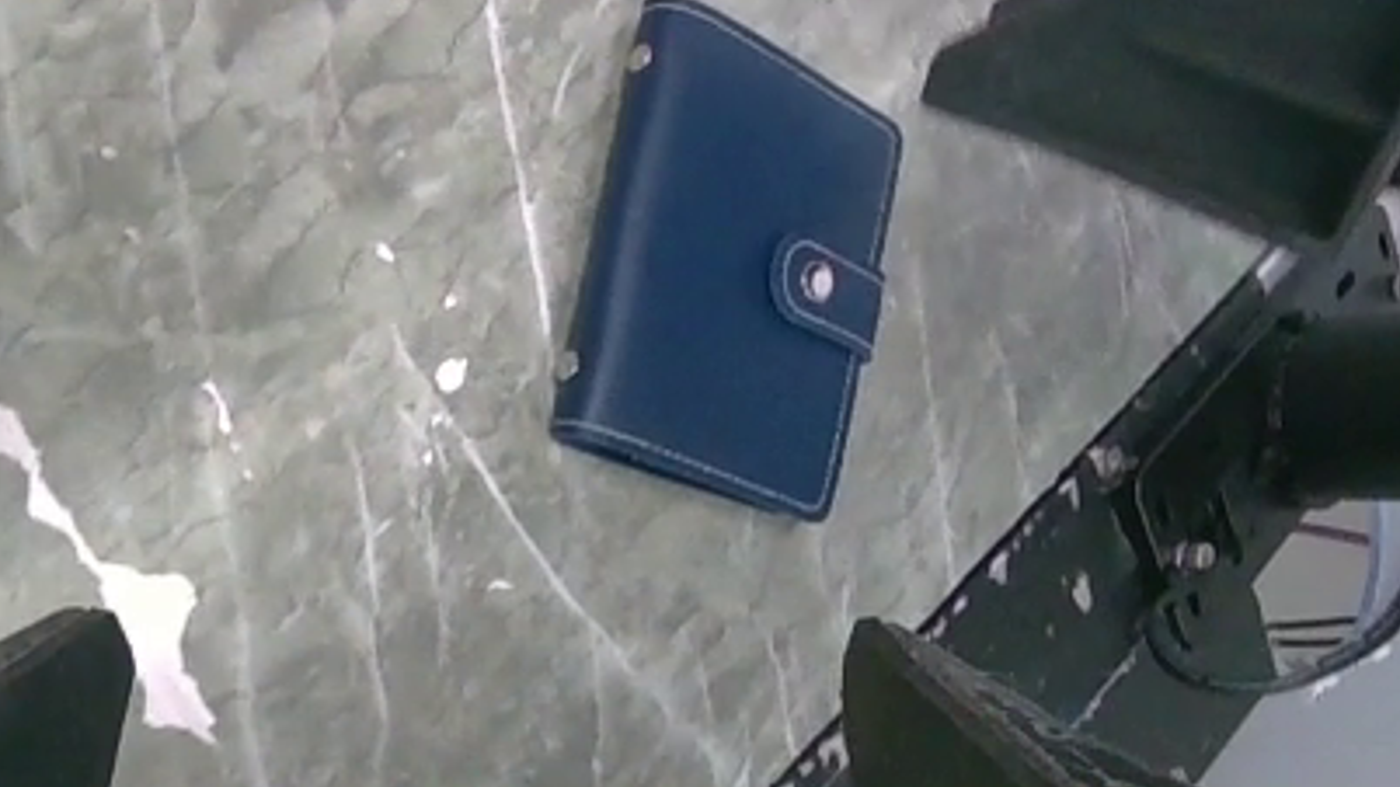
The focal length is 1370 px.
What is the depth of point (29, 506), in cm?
23.9
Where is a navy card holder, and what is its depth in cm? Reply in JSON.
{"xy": [733, 269], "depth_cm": 31.0}
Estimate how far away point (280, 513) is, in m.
0.266
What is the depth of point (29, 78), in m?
0.239
